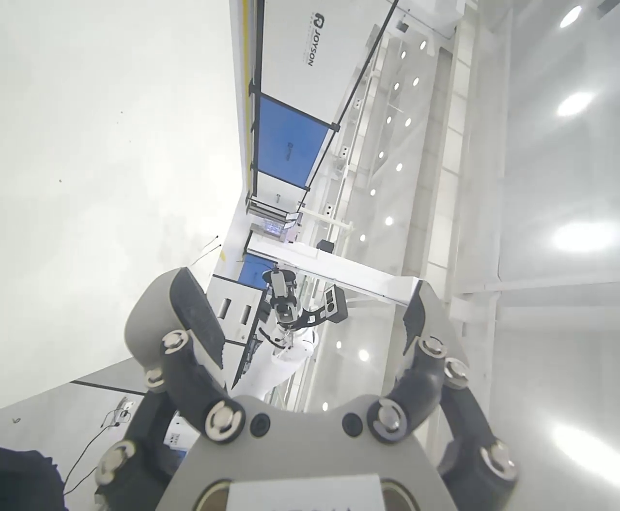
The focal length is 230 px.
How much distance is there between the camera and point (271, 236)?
4909 mm

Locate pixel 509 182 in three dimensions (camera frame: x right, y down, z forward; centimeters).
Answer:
(345.5, -149.7, 366.2)

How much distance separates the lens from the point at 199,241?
57.7 centimetres

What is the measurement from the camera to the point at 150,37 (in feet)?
0.697

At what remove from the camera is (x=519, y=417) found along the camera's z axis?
2665mm

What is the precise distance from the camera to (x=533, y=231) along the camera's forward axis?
3.233m

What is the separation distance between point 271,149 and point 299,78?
997 mm

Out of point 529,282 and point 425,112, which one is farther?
point 425,112

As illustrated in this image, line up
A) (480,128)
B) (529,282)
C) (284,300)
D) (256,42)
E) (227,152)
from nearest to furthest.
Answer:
(284,300)
(227,152)
(256,42)
(529,282)
(480,128)

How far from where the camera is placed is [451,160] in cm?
451.5

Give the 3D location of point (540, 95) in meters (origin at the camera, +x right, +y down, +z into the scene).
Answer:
(3.782, -2.846, 3.354)

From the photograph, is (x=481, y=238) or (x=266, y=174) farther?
(x=481, y=238)

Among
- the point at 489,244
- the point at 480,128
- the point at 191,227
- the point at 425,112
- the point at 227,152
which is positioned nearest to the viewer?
the point at 191,227

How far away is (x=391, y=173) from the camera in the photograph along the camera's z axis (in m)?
5.675

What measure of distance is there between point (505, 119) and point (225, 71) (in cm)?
562.5

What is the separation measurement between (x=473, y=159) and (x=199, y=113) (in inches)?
224.95

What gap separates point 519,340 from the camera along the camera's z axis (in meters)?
2.910

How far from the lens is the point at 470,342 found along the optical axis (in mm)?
3590

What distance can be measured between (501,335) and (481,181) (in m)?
2.870

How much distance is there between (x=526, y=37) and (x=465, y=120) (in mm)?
1480

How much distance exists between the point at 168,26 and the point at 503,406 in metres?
4.406

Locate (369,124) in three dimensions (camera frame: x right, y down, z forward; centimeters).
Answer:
(173.7, -403.8, 600.7)

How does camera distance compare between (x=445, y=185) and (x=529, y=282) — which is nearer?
(x=529, y=282)
